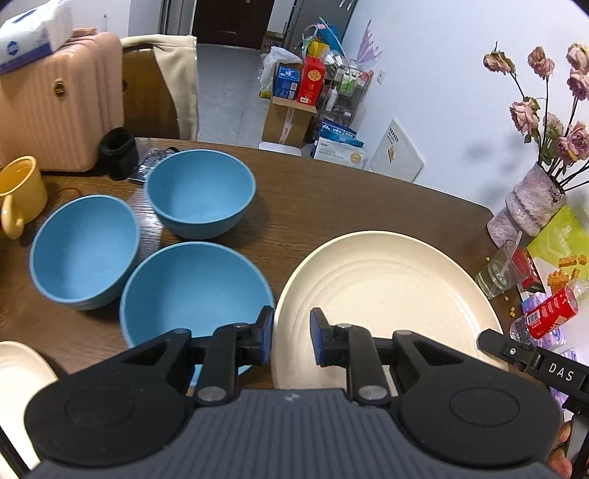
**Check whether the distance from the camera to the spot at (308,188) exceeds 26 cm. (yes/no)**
yes

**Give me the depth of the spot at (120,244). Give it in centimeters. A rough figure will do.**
The spot at (120,244) sits about 29 cm away.

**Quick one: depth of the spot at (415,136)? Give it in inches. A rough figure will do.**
It's about 45 in away.

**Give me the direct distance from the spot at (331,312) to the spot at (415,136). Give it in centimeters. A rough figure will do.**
approx 124 cm

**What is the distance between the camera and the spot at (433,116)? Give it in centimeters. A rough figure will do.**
101 cm or so.

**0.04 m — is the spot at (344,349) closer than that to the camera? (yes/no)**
no

